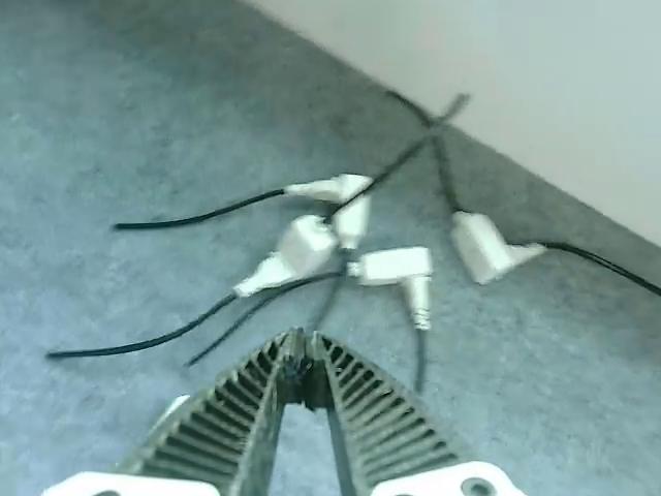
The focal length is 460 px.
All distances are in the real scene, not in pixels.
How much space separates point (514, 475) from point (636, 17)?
0.31 m

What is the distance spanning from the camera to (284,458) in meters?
0.30

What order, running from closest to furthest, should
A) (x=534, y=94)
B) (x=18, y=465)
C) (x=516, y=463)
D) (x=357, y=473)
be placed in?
1. (x=357, y=473)
2. (x=18, y=465)
3. (x=516, y=463)
4. (x=534, y=94)

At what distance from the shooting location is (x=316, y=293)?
0.35 metres

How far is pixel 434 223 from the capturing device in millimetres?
386

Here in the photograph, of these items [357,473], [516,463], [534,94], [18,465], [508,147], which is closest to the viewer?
[357,473]

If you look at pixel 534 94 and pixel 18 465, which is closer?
pixel 18 465

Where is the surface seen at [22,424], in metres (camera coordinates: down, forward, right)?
(0.108, 0.286, -0.196)

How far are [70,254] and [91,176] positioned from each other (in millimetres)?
63

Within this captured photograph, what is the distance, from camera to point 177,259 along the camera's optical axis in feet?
1.11

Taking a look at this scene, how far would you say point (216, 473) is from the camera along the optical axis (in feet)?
0.26

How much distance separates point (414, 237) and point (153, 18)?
0.979 ft

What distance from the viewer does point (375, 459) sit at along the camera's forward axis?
0.276 ft

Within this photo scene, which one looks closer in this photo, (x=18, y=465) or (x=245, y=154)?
(x=18, y=465)

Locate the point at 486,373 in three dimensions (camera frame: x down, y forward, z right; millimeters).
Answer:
(93, 348, 109)

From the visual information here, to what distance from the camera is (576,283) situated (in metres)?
0.39

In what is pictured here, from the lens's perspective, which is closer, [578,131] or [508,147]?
[578,131]

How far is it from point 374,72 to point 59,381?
0.35 m

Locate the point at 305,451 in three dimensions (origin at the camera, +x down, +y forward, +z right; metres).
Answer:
(0.133, 0.308, -0.024)

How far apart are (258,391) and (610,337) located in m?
0.36

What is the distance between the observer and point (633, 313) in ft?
1.28

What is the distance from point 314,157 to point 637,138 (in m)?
0.24

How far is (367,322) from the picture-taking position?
13.61 inches
